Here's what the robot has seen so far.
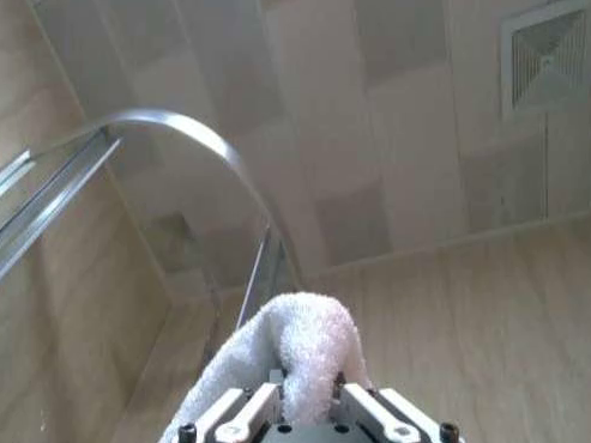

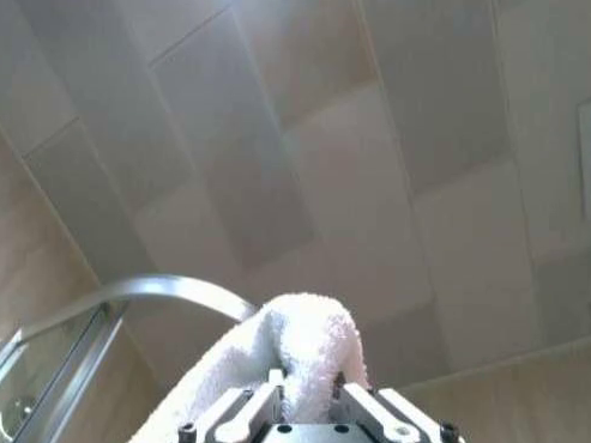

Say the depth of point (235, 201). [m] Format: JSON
{"value_m": 1.35}
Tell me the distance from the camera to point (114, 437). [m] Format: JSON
{"value_m": 1.43}
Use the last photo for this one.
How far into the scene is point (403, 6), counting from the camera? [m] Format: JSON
{"value_m": 1.07}
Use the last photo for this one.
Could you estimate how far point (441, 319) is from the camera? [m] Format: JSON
{"value_m": 1.40}
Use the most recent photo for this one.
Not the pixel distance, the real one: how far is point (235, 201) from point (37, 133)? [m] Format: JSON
{"value_m": 0.72}
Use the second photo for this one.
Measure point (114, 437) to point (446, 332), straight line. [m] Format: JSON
{"value_m": 1.29}
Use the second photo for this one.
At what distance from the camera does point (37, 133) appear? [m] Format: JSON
{"value_m": 1.36}
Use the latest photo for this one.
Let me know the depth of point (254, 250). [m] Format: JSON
{"value_m": 1.41}
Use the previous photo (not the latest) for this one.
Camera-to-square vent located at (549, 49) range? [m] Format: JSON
{"value_m": 1.39}
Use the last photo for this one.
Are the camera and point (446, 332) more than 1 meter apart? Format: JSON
{"value": true}
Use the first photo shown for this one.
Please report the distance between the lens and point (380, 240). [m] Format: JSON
{"value_m": 1.80}
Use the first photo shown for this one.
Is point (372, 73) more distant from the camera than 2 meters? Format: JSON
{"value": false}
